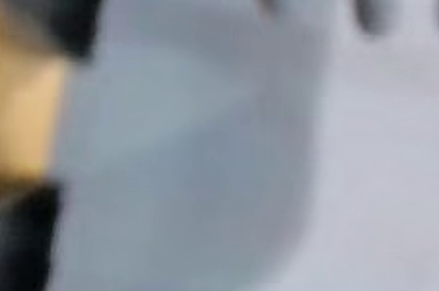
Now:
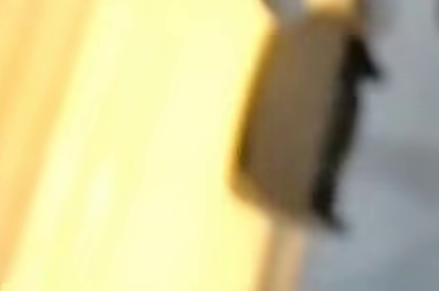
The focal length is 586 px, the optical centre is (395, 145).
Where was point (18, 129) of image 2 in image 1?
out of view
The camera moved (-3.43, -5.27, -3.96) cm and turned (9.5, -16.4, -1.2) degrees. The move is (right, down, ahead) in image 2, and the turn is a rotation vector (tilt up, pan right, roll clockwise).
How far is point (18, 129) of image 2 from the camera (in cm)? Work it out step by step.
Match in image 1: out of view, so can't triangulate
Estimated depth ≈ 16.7 cm
